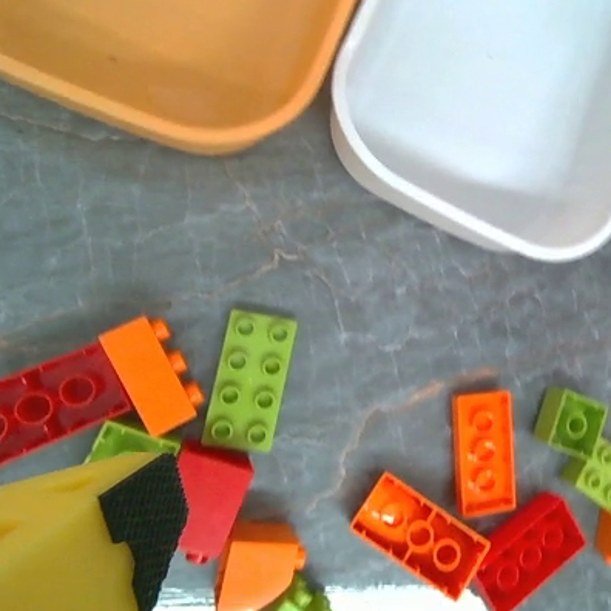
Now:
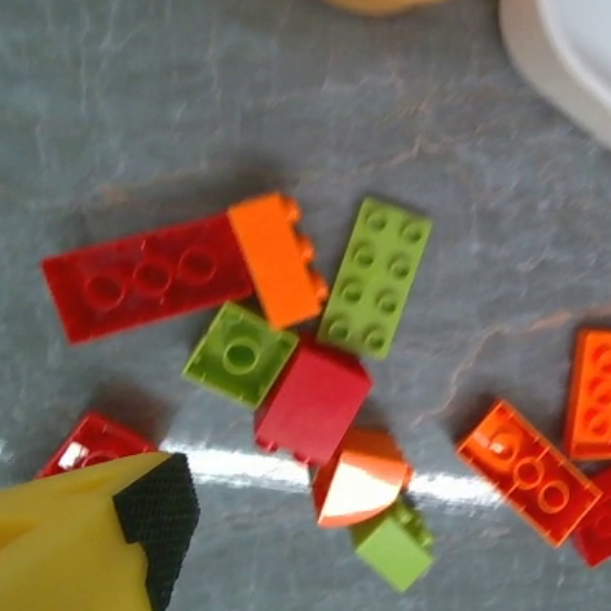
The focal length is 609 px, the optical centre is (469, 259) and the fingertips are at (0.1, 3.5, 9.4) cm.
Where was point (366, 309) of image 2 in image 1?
[244, 407]
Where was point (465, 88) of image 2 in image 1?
[313, 203]
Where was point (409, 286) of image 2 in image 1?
[284, 380]
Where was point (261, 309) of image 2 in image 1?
[141, 421]
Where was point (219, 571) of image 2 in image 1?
out of view
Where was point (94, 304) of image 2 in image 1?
out of view
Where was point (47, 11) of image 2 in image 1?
out of view
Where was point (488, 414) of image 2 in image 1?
[374, 486]
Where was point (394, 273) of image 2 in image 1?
[267, 370]
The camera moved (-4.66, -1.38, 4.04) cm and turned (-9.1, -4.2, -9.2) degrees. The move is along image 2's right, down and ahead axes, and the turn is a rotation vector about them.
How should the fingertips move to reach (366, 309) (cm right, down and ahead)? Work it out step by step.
In image 1: (244, 407)
Lens distortion: small
Without the rotation = (244, 407) rotated by (9.1, 4.2, 9.2) degrees = (285, 273)
Disparity in x = 285 - 366 = -81 px
Pixels from centre = 285 - 469 = -184 px
Depth = (focal length * move right - pixels from centre * move ahead) / disparity = (609 * (-4.66) - (-184) * 4.04) / (-81) = (-2837.94 - (-743.36)) / (-81) = -2094.58 / (-81) = 25.9 cm
Right of the camera = (x - centre x) * depth / focal length = (366 - 469) * 25.9 / 609 = -4.4 cm
Down from the camera = (y - centre y) * depth / focal length = (309 - 259) * 25.9 / 609 = 2.1 cm
Offset = (right, down, depth) - fingertips = (-4.4, 2.1, 25.9) - (0.1, 3.5, 9.4) = (-4.5, -1.4, 16.5) cm
If I closed now, would that point be between the fingertips? no
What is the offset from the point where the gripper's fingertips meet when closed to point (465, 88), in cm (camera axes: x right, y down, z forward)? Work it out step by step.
In image 1: (313, 203)
Lens distortion: small
Without the rotation = (313, 203) rotated by (9.1, 4.2, 9.2) degrees = (375, 84)
Disparity in x = 375 - 465 = -90 px
Pixels from centre = 375 - 469 = -94 px
Depth = (focal length * move right - pixels from centre * move ahead) / disparity = (609 * (-4.66) - (-94) * 4.04) / (-90) = (-2837.94 - (-379.76)) / (-90) = -2458.18 / (-90) = 27.3 cm
Right of the camera = (x - centre x) * depth / focal length = (465 - 469) * 27.3 / 609 = -0.2 cm
Down from the camera = (y - centre y) * depth / focal length = (88 - 259) * 27.3 / 609 = -7.7 cm
Offset = (right, down, depth) - fingertips = (-0.2, -7.7, 27.3) - (0.1, 3.5, 9.4) = (-0.3, -11.2, 17.9) cm
If I closed now, would that point be between the fingertips? no
